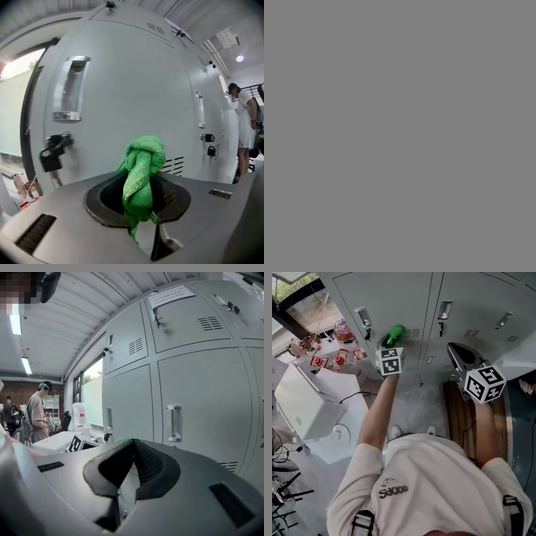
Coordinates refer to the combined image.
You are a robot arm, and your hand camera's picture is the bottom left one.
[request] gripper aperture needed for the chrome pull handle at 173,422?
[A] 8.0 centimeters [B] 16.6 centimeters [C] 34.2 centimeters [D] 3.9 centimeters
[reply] [D]
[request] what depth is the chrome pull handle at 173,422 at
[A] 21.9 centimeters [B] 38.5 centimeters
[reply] [A]
